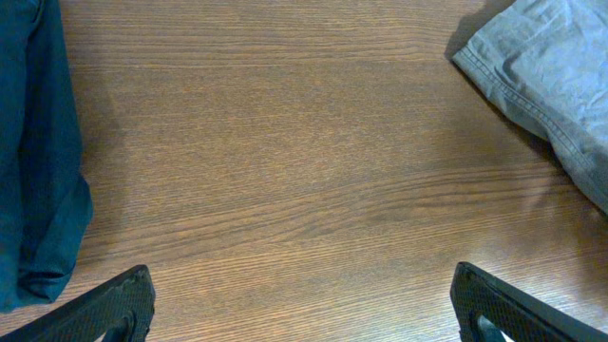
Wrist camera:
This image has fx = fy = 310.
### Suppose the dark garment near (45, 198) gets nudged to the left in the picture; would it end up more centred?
no

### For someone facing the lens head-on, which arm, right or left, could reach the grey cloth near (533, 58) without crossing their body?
left

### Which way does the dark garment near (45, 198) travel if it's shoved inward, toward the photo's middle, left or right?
right

